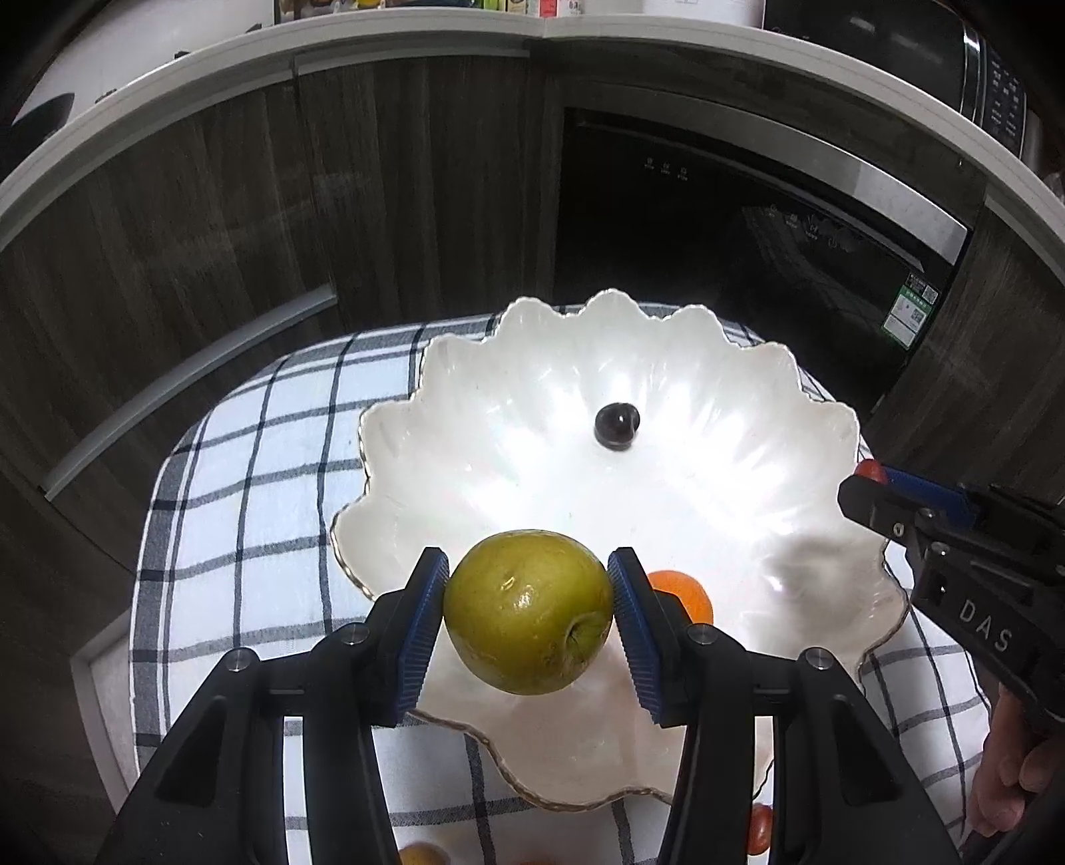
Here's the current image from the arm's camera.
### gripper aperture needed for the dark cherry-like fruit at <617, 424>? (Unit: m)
0.026 m

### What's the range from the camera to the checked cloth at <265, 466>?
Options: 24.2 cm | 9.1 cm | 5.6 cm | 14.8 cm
24.2 cm

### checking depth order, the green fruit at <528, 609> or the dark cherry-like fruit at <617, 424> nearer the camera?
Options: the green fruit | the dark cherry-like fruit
the green fruit

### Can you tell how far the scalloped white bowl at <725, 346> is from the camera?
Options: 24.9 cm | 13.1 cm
24.9 cm

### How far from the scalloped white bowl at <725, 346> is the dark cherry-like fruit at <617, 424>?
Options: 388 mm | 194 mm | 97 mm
97 mm

